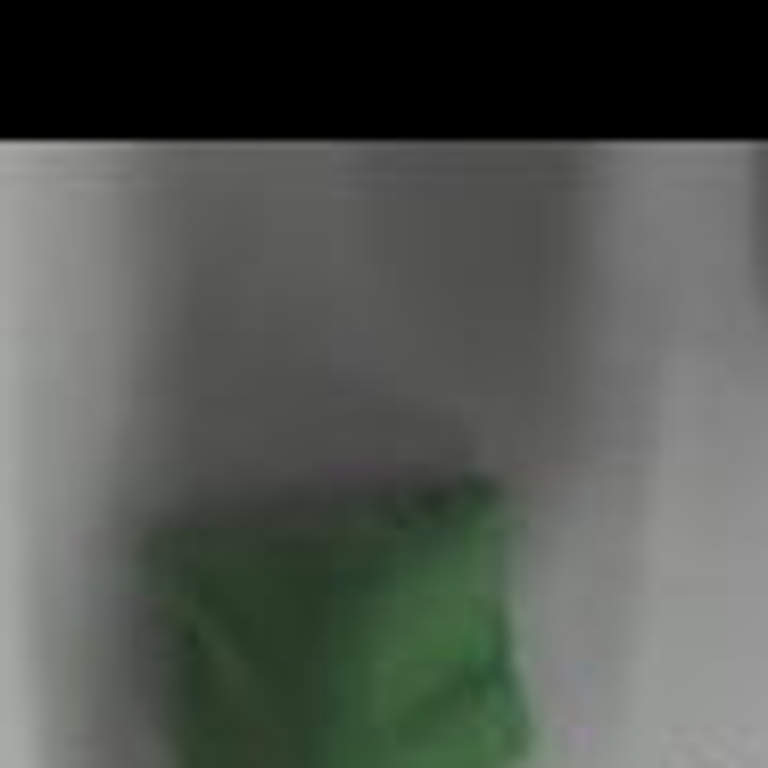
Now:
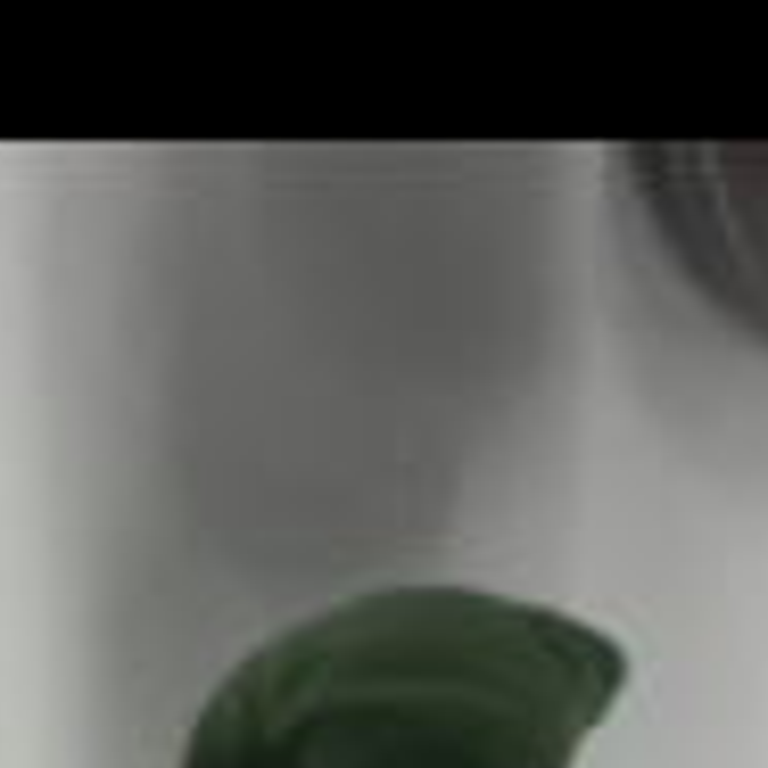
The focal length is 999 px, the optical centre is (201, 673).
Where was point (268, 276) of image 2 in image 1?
[362, 244]
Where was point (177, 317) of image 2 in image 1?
[257, 293]
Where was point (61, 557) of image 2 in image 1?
[122, 570]
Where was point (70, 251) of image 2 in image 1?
[134, 217]
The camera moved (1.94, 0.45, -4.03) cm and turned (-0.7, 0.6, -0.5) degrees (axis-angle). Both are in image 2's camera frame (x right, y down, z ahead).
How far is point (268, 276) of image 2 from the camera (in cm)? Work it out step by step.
Match in image 1: (362, 244)
Lens distortion: small
With the camera's turn undone = (362, 244) rotated by (0.7, -0.6, 0.5) degrees = (356, 232)
Parallax in x = 356 - 268 = 88 px
Pixels from centre = 356 - 201 = 155 px
Depth = (focal length × move right - pixels from centre × move ahead) / parallax = (999 × 1.94 - 155 × (-4.03)) / 88 = (1938.06 - (-624.65)) / 88 = 2562.71 / 88 = 29.1 cm
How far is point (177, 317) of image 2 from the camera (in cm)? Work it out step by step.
Match in image 1: (257, 293)
Lens distortion: small
With the camera's turn undone = (257, 293) rotated by (0.7, -0.6, 0.5) degrees = (250, 280)
Parallax in x = 250 - 177 = 73 px
Pixels from centre = 250 - 201 = 49 px
Depth = (focal length × move right - pixels from centre × move ahead) / parallax = (999 × 1.94 - 49 × (-4.03)) / 73 = (1938.06 - (-197.47)) / 73 = 2135.53 / 73 = 29.3 cm
